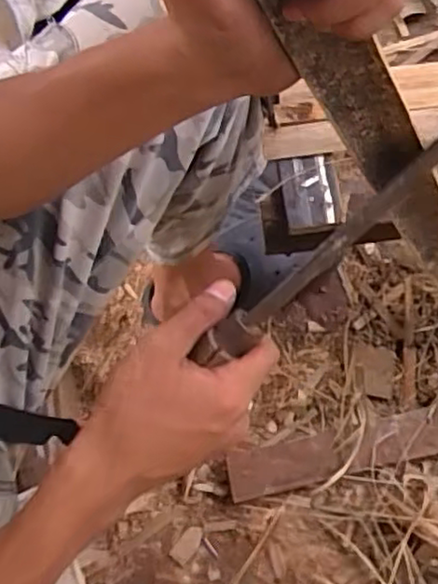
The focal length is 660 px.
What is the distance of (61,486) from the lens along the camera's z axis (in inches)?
14.34

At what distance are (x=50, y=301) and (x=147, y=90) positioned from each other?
242 mm

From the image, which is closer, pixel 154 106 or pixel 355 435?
pixel 154 106

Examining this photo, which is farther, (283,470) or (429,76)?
(283,470)

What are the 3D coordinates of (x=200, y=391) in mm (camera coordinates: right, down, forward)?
(-8, 53, 371)

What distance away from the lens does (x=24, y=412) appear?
53.6cm

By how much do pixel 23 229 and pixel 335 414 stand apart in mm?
524

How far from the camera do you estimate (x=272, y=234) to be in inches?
22.94

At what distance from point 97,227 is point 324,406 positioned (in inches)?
18.96

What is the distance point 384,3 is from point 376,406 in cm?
69.1

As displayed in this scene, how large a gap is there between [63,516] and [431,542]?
53.8cm

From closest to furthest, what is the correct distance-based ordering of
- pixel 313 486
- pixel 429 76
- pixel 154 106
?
pixel 154 106
pixel 429 76
pixel 313 486

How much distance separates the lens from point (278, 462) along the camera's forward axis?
0.810 meters

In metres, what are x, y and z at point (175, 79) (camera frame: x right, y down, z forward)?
(-0.020, -0.100, 0.303)

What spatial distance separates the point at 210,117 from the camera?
0.487 m

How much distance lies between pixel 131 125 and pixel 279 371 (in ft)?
1.971

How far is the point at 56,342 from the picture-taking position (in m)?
0.547

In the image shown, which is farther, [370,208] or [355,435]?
[355,435]

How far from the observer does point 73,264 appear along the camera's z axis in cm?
51.7

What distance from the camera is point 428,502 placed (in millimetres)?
772

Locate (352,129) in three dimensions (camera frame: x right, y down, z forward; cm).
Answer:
(7.2, -8.8, 33.6)

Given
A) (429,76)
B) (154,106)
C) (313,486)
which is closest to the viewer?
(154,106)

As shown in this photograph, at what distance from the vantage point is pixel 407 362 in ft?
2.864
